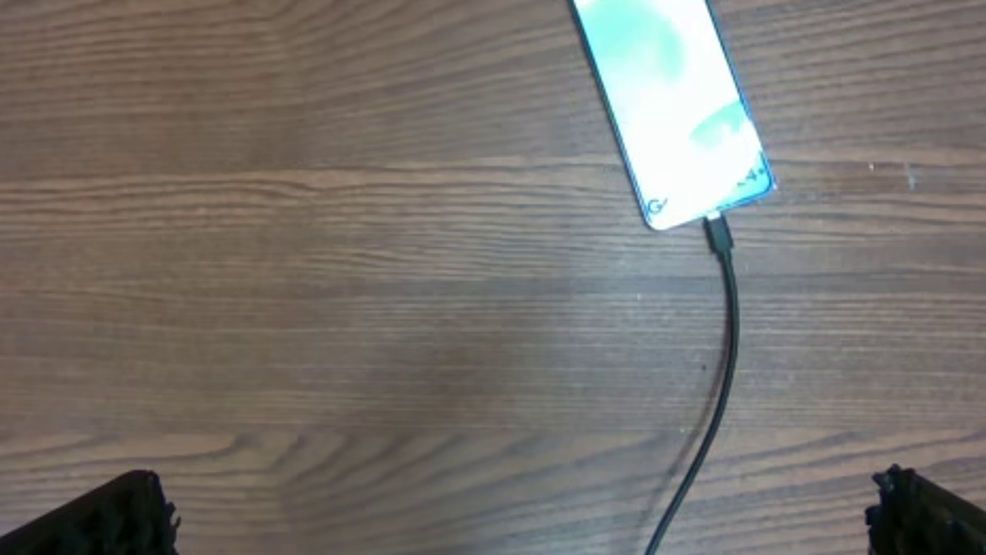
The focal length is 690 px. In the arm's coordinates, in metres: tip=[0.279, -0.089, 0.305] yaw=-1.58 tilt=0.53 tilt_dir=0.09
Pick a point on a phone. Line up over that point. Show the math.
Phone: pixel (678, 109)
Where the gripper would land: (531, 363)
Error right in the picture ≈ 0.085 m
Error up in the picture ≈ 0.148 m
Picture right, in the arm's axes = (cos(yaw), sin(yaw)) = (cos(-1.58), sin(-1.58)) = (-0.009, -1.000)
Picture up, in the arm's axes = (-sin(yaw), cos(yaw)) = (1.000, -0.009)
Move = error right × picture right + error up × picture up = 0.085 × (-0.009, -1.000) + 0.148 × (1.000, -0.009) = (0.147, -0.086) m
Goal = tip + move = (0.279, -0.089) + (0.147, -0.086) = (0.426, -0.175) m
Length of the move = √(0.147² + (-0.086)²) = 0.170 m
Lined up to begin with (within 0.02 m)? 0.170 ≥ 0.02, so no
